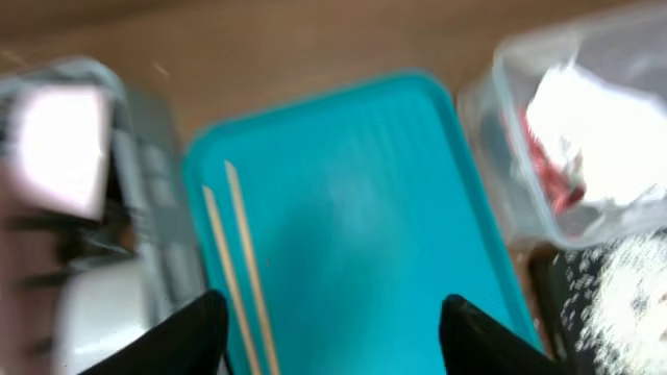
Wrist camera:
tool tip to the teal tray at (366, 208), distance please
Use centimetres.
Around 29.3 cm

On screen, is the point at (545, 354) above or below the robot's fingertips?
Below

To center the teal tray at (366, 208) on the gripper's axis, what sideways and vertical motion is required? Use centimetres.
Right: 3.6 cm, then down: 11.9 cm

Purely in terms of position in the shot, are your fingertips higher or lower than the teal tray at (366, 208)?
Lower

